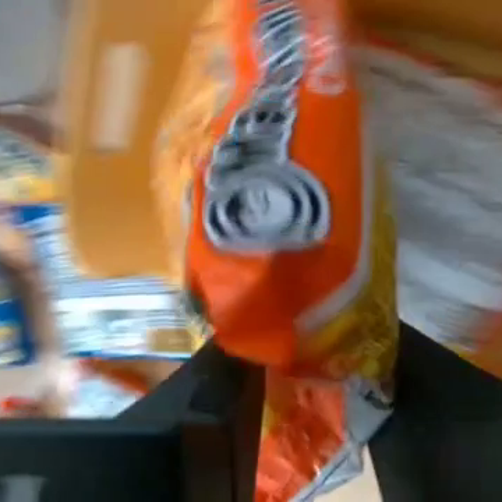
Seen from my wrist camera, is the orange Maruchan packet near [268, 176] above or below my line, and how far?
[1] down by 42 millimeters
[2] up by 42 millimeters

2

